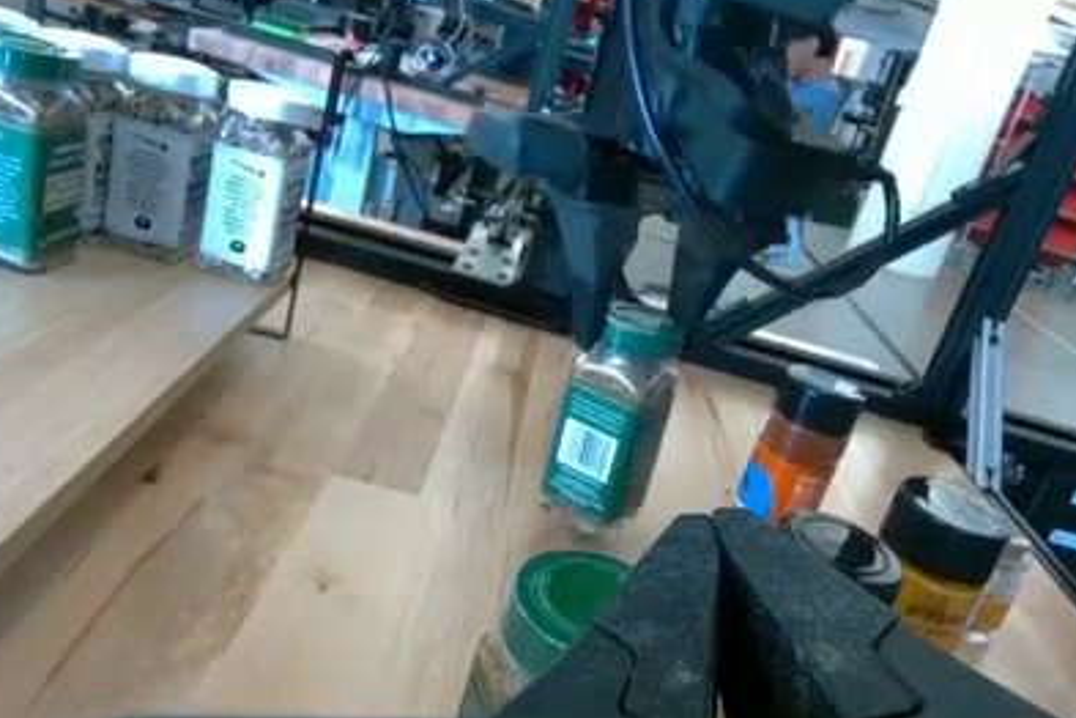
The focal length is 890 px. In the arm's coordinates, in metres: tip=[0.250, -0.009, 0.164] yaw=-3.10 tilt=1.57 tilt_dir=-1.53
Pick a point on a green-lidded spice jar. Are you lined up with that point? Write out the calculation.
Green-lidded spice jar: at (611, 415)
Spot straight below the gripper: below the picture
Error right in the picture ≈ 0.011 m
Error up in the picture ≈ 0.292 m
Picture right, in the arm's axes = (cos(yaw), sin(yaw)) = (cos(-3.10), sin(-3.10)) = (-0.999, -0.042)
Picture up, in the arm's axes = (-sin(yaw), cos(yaw)) = (0.042, -0.999)
Move = error right × picture right + error up × picture up = 0.011 × (-0.999, -0.042) + 0.292 × (0.042, -0.999) = (0.001, -0.292) m
Target = tip + move = (0.250, -0.009) + (0.001, -0.292) = (0.251, -0.301) m
Distance to move = √(0.001² + (-0.292)²) = 0.292 m
Lined up (within 0.02 m)? 0.292 ≥ 0.02, so no
